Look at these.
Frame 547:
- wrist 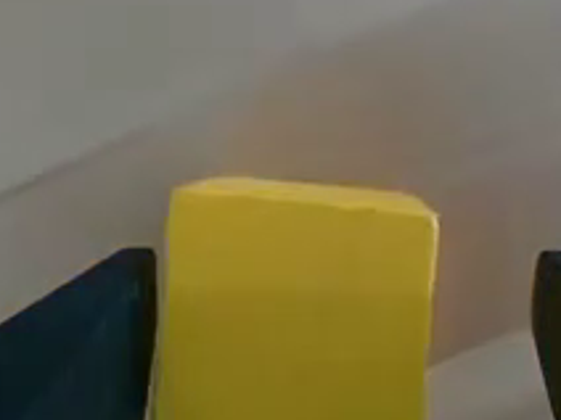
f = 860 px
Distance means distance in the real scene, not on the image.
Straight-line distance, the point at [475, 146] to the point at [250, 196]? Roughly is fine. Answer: 4 cm
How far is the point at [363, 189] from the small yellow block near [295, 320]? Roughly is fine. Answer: 3 cm
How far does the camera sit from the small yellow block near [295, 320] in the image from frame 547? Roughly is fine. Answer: 10 cm
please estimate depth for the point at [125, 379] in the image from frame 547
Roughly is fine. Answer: 9 cm
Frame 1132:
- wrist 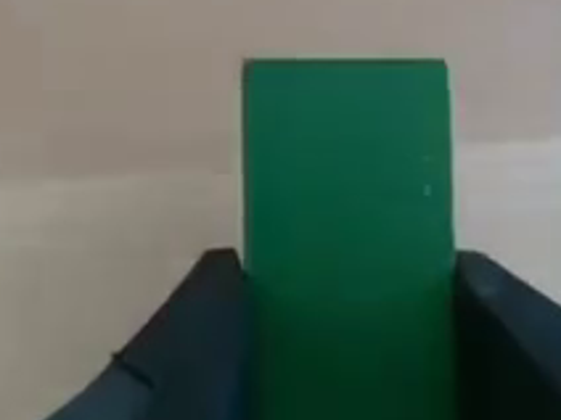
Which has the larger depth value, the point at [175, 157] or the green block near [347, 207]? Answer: the point at [175, 157]
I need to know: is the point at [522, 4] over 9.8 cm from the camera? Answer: yep
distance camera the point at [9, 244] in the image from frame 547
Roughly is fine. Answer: 13 cm
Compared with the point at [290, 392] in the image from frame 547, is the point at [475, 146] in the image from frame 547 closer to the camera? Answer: nope
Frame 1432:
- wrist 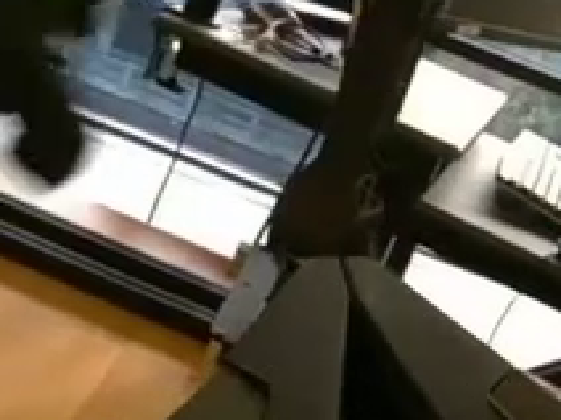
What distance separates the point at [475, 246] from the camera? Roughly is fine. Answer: 109 cm
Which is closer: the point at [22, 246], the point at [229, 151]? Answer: the point at [22, 246]
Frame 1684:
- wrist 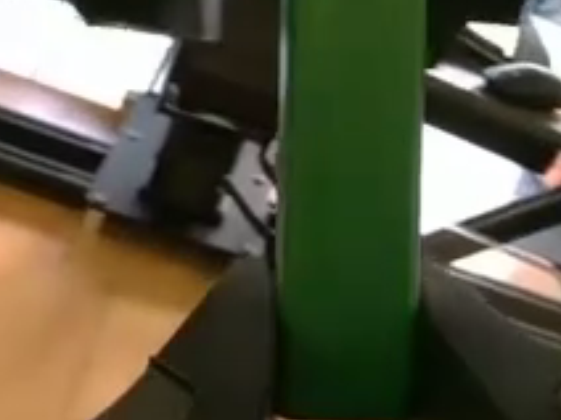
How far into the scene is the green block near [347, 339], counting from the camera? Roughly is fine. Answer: 9 cm
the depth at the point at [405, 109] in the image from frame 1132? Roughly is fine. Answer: 9 cm
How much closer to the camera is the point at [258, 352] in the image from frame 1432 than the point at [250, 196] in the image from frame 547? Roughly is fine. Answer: 2 cm
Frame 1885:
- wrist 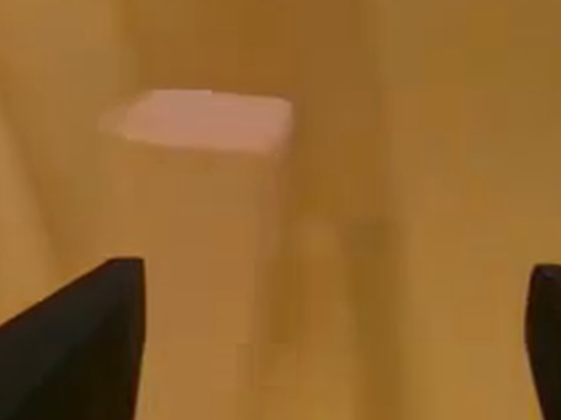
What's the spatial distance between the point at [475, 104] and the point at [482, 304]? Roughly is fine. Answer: 4 cm
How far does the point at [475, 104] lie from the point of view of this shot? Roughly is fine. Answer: 17 cm
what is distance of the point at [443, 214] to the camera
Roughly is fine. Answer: 18 cm
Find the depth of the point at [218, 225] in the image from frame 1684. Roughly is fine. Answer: 61 cm
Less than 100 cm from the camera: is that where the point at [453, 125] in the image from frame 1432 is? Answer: nope
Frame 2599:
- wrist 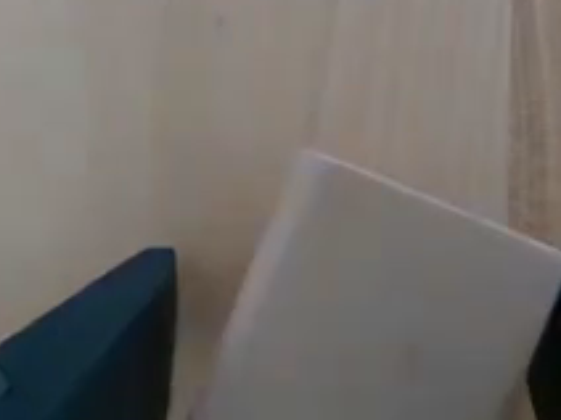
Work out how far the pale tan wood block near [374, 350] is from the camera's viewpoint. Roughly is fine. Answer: 9 cm
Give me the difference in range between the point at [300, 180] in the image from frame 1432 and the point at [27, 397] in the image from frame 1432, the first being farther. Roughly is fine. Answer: 10 cm
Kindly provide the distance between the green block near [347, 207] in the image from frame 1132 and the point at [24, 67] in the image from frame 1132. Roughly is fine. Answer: 8 cm
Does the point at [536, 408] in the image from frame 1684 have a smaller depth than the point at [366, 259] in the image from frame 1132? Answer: yep
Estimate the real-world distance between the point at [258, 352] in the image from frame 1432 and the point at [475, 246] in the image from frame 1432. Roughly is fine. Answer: 105 cm
